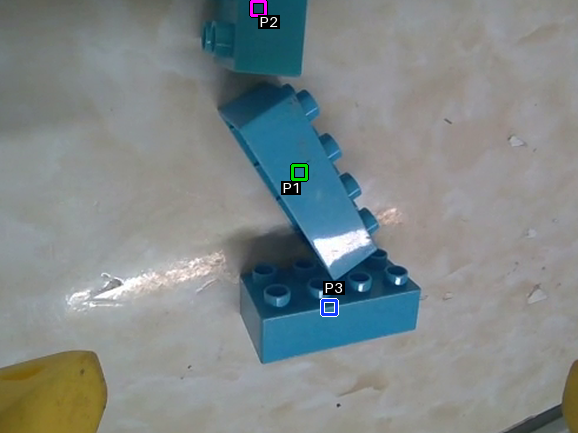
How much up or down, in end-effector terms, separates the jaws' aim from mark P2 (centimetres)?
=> Should be 6.6 cm up.
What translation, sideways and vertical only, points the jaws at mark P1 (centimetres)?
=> The offset is 1.1 cm to the left and 2.0 cm up.
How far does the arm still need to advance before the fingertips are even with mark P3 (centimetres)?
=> 6.3 cm along the approach axis.
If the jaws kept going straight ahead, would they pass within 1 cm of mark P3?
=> No.
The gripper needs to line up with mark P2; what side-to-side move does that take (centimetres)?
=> About 2.0 cm to the left, I think.
